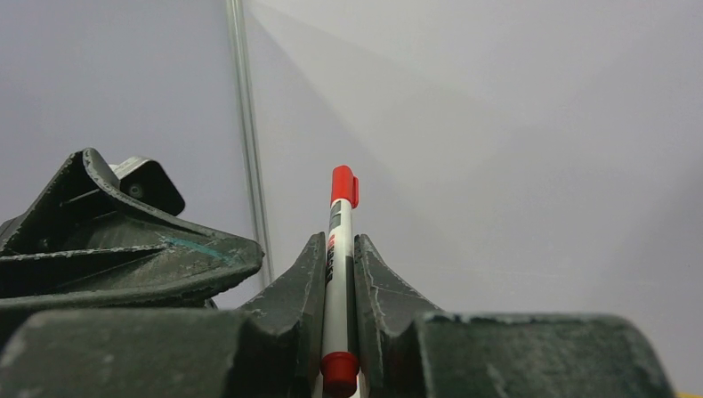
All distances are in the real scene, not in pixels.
(1) Measure the straight-line distance from the spot at pixel (149, 137) to the spot at pixel (78, 174).
Solution: ~68.3 centimeters
(2) Estimate the distance between the camera and the spot at pixel (498, 101).
Solution: ~70.6 centimeters
(3) what depth is the spot at pixel (78, 174) at
Solution: ~16.4 centimeters
(4) In three-dimensional space, how far apart are the spot at pixel (681, 393) and the spot at pixel (584, 160)?
Solution: ~40.3 centimeters
(5) Camera-to-spot at pixel (135, 246) range?
Solution: ~13.3 centimeters
(6) So how far away from us is the spot at pixel (584, 160) in this picture?
Solution: ~65.2 centimeters
